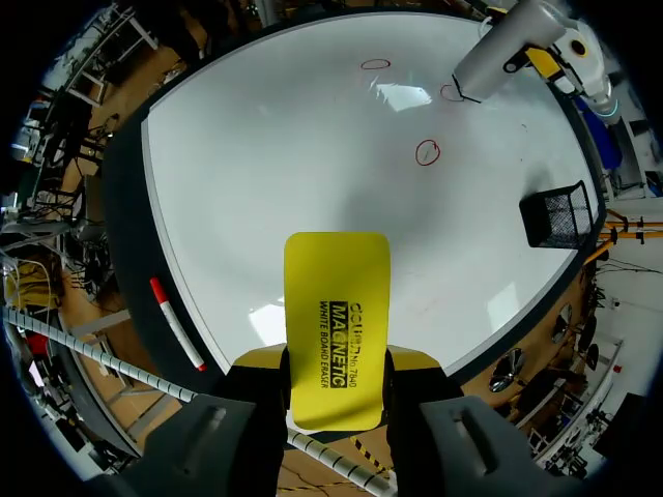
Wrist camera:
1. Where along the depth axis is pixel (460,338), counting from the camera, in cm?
23.5 cm, roughly.
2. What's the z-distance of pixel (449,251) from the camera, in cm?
About 22.9 cm.
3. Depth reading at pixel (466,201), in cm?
About 22.7 cm.
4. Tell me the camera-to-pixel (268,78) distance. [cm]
Roughly 21.5 cm.
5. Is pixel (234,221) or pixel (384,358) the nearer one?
I'd say pixel (384,358).
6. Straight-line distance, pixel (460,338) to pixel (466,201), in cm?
Around 17.3 cm, point to point.
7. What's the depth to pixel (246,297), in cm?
Around 22.7 cm.
